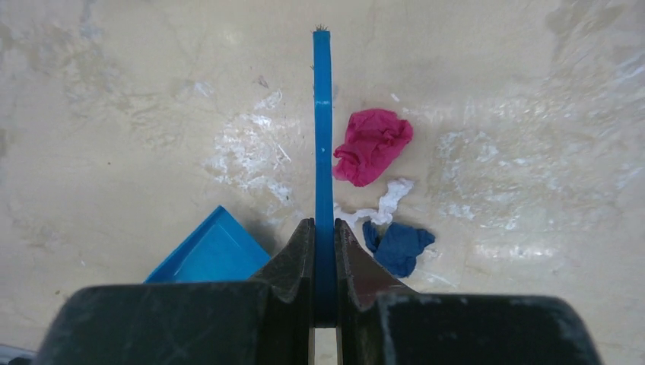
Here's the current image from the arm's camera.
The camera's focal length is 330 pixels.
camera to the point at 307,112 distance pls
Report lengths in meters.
0.305 m.
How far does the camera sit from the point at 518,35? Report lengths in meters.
0.250 m.
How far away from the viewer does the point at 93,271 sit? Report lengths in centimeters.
41.5 cm.
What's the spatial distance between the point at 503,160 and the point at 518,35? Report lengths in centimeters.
9.6 cm.
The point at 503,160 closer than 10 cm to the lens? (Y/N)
N.
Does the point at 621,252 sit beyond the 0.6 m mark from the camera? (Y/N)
N.
